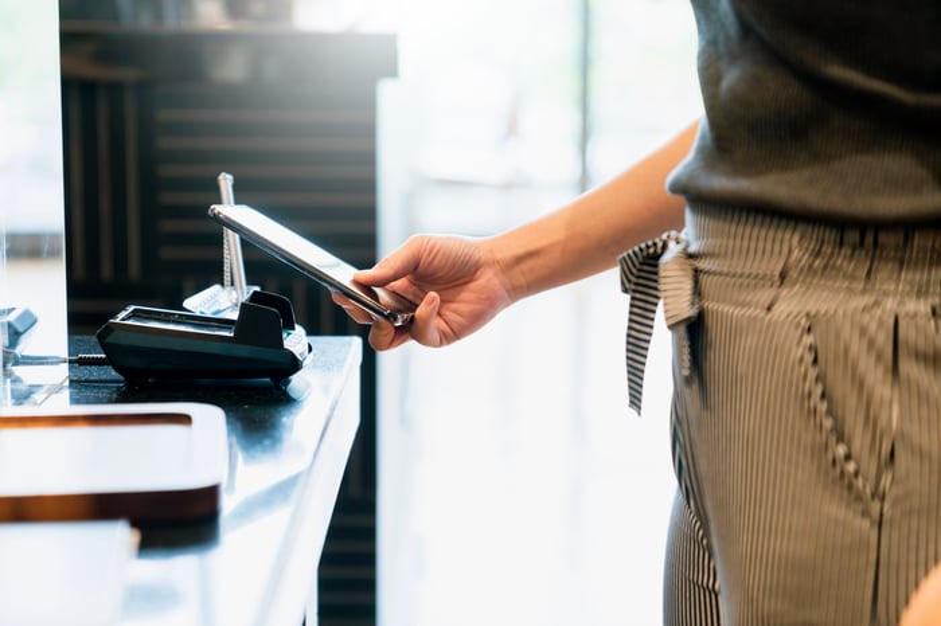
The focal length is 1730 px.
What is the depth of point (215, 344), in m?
1.232
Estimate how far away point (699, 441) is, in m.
1.068
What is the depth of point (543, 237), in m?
1.343
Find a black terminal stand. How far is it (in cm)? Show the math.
Location: (207, 341)
Opposite edges: (102, 344), (307, 341)
Span in pixels = sqrt((307 - 102)^2 + (344 - 341)^2) = 205 px
True span ≈ 14.5 cm
Distance from the camera = focal length * true span / span in pixels = 1730 * 14.5 / 205 = 122.4 cm
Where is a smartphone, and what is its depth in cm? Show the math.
Location: (312, 261)
Opposite edges: (213, 204), (409, 320)
Span in pixels = sqrt((409 - 213)^2 + (320 - 204)^2) = 228 px
True span ≈ 16.0 cm
Distance from the camera = focal length * true span / span in pixels = 1730 * 16.0 / 228 = 121.4 cm
